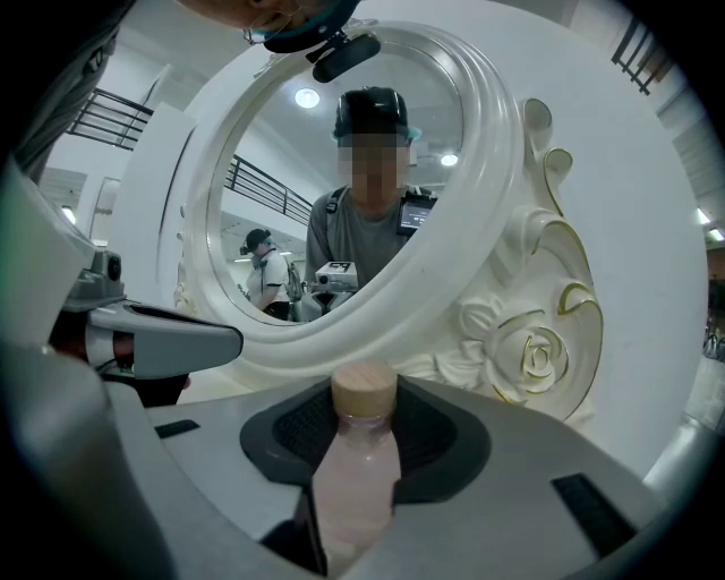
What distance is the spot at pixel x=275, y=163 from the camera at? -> Somewhere near 324.3cm.
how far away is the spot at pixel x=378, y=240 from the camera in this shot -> Looks like 44.8cm.
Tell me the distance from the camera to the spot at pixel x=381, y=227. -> 43.6cm from the camera.
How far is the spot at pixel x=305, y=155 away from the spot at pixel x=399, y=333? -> They're about 512.1cm apart.
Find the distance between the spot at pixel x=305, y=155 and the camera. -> 355.2cm, roughly.
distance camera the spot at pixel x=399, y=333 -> Roughly 10.9cm from the viewpoint.
